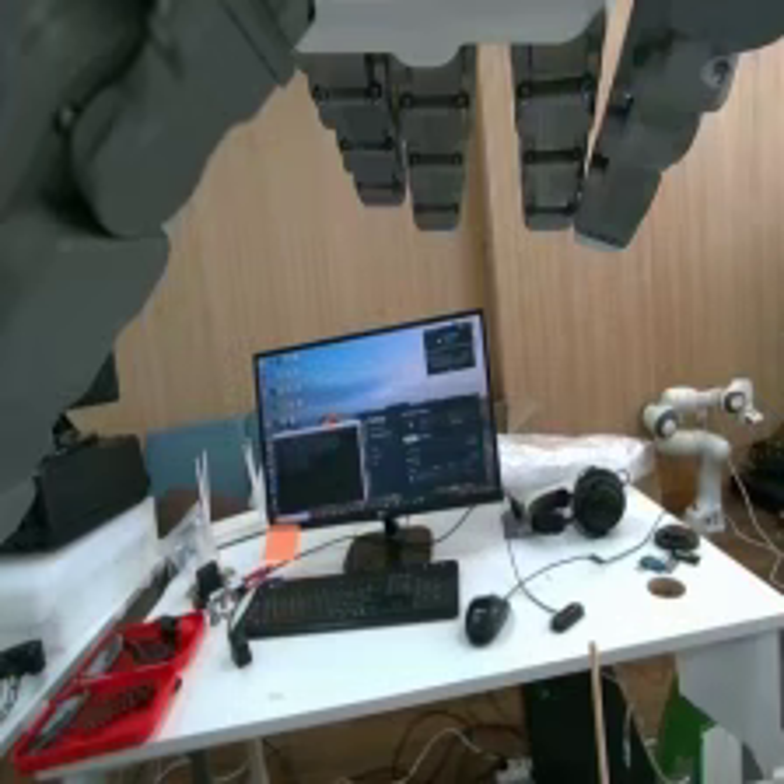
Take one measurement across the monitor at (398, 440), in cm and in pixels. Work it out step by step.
True size ≈ 52.4 cm
Opposite edges: (265, 455), (491, 430)
Size in pixels = sqrt((491 - 265)^2 + (455 - 430)^2) = 227 px
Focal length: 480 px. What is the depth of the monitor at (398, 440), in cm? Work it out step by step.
Distance = focal length * true size / size in pixels = 480 * 52.4 / 227 = 110.8 cm
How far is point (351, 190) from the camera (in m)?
2.750
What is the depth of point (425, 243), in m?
2.783
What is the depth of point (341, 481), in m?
1.105
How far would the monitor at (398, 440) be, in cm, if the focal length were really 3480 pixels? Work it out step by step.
Distance = focal length * true size / size in pixels = 3480 * 52.4 / 227 = 803.3 cm
